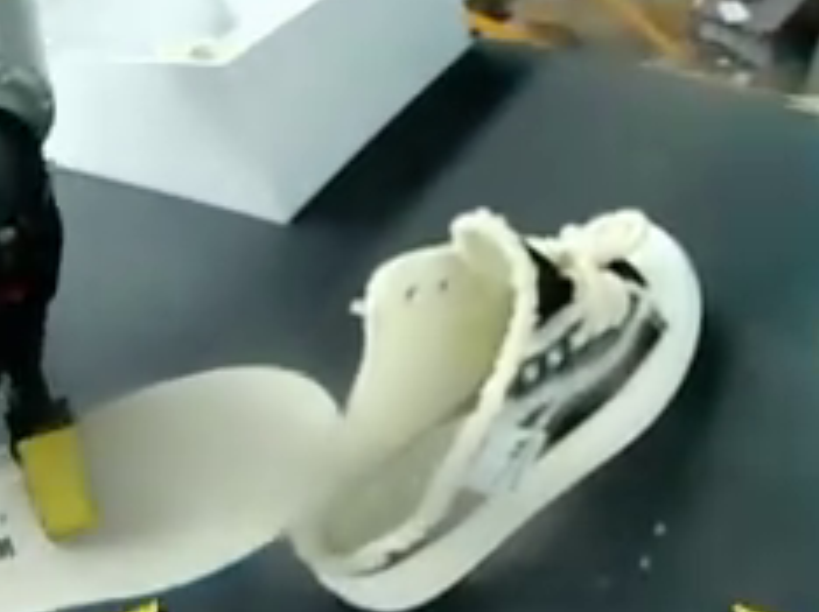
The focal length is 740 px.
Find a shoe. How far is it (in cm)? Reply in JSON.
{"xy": [523, 358], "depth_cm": 29.6}
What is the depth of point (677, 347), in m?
0.374
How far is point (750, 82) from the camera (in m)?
1.631
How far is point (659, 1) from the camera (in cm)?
207.3
